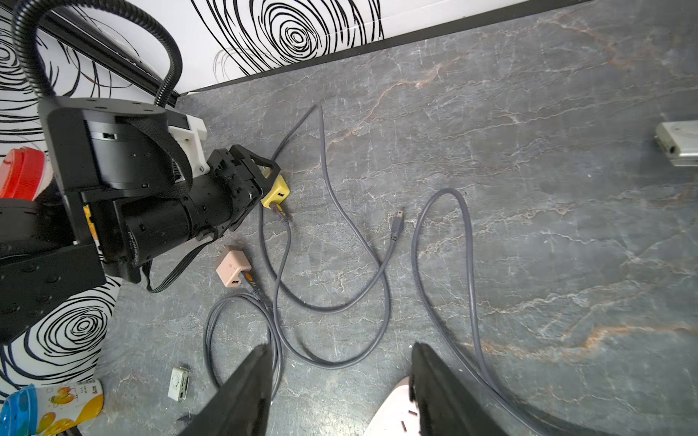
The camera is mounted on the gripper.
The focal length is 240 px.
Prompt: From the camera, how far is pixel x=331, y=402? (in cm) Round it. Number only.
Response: 27

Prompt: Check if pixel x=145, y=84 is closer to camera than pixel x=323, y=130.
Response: nope

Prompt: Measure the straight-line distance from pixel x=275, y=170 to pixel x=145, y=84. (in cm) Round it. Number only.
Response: 51

